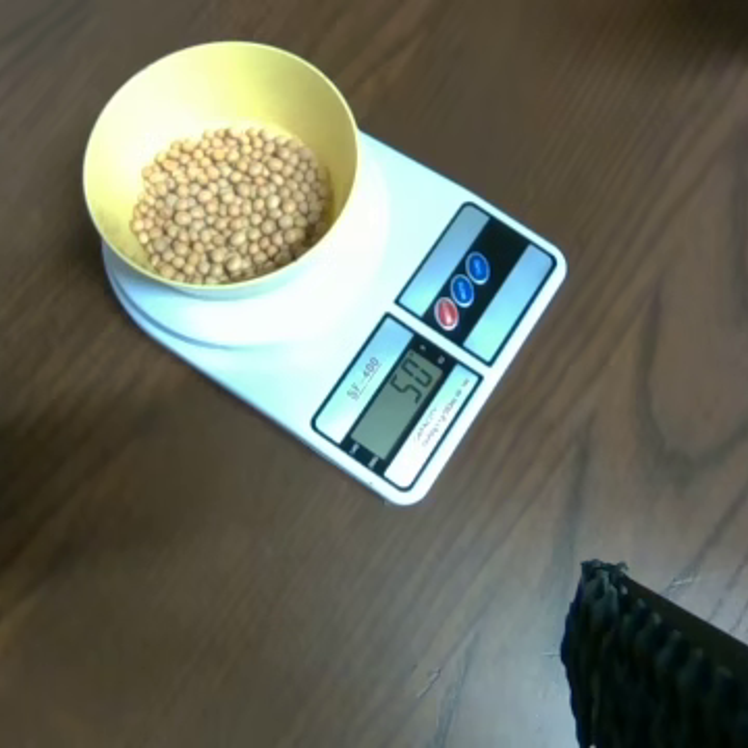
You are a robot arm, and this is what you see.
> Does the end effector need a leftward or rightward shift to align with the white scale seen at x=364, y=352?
Right.
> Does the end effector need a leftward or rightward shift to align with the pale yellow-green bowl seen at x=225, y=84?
Left.
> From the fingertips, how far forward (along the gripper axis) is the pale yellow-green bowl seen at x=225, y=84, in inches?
10.8 in.
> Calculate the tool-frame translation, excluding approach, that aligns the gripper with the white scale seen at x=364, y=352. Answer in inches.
Right 1.7 in and down 2.3 in.
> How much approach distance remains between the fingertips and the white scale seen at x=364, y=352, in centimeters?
22.1 cm.
